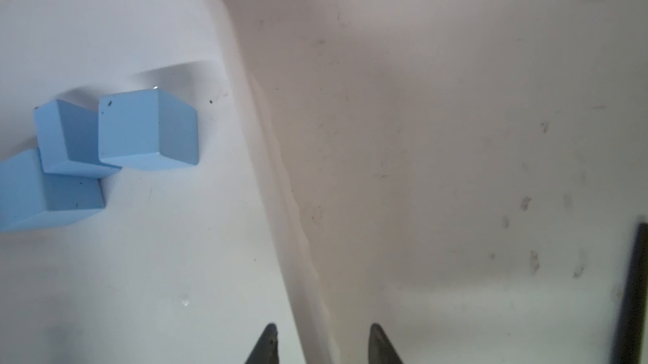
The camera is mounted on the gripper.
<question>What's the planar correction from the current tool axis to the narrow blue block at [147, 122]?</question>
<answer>The alignment correction needed for the narrow blue block at [147, 122] in the tool frame is 7.8 cm to the left and 5.4 cm up.</answer>
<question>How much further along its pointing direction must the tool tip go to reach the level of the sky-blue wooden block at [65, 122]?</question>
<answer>The sky-blue wooden block at [65, 122]: 6.5 cm.</answer>
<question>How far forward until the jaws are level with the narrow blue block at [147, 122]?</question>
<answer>Estimated 5.7 cm.</answer>
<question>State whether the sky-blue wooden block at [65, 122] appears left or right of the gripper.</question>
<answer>My answer: left.</answer>
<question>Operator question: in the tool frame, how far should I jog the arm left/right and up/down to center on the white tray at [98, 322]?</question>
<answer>The alignment correction needed for the white tray at [98, 322] in gripper coordinates is 12.3 cm to the left and 4.4 cm down.</answer>
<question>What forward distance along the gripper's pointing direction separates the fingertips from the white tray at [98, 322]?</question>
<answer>It's 3.9 cm.</answer>
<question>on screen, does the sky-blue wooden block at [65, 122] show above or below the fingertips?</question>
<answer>The sky-blue wooden block at [65, 122] appears above the fingertips in the 2D image.</answer>
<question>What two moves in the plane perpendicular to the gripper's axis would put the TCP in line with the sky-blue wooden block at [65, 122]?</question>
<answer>Move 12.3 cm to the left and 5.2 cm up.</answer>
